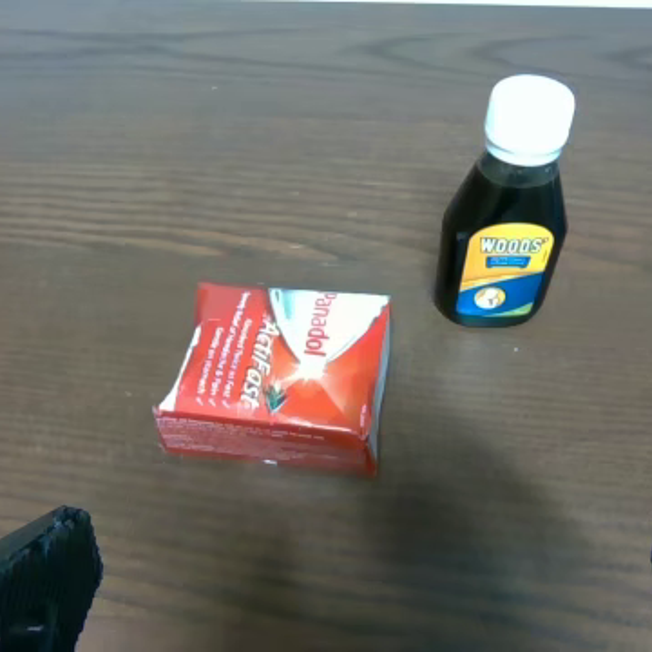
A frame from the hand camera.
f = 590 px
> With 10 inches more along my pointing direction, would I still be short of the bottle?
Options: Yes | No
No
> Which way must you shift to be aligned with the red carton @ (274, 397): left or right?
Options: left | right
left
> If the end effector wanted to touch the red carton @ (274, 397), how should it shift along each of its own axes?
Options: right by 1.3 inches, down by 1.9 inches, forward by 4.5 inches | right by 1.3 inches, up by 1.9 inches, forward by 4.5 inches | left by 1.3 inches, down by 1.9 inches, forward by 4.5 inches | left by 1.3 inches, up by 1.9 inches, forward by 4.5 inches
left by 1.3 inches, down by 1.9 inches, forward by 4.5 inches
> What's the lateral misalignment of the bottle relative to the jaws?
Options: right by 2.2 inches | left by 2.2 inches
right by 2.2 inches
